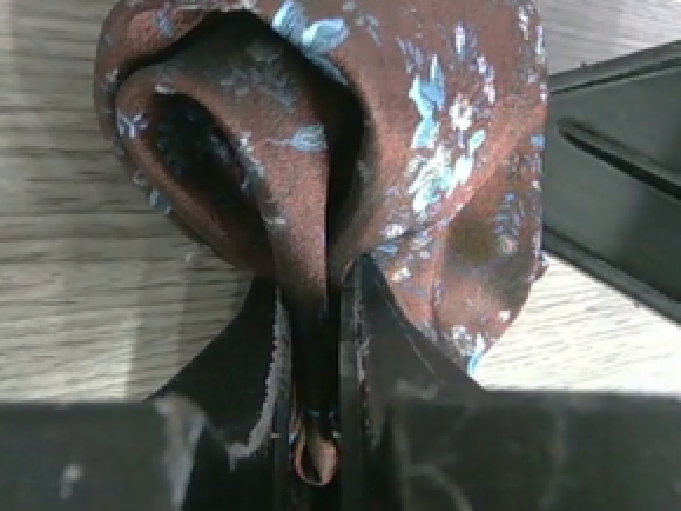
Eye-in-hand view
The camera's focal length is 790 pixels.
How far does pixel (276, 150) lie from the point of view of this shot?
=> Approx. 9.1 cm.
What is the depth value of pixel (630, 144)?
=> Approx. 15.2 cm.
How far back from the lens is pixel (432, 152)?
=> Approx. 10.6 cm.
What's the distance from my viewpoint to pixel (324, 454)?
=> Approx. 11.6 cm.
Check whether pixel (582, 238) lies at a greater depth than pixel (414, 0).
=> Yes.
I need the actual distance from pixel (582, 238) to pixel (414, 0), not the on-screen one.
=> Approx. 7.1 cm.
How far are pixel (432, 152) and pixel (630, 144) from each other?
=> Approx. 6.4 cm.
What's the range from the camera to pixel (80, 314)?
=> Approx. 14.3 cm.
